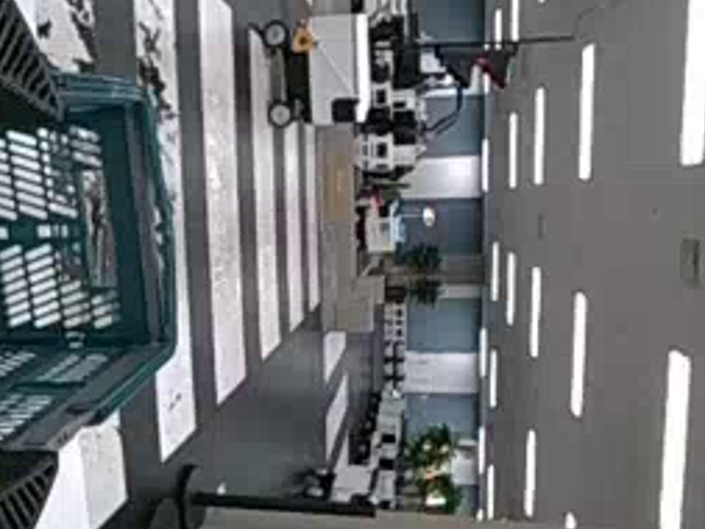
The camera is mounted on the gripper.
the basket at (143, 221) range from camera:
1.4 ft
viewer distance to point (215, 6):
10.6 ft
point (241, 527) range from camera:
9.6 ft
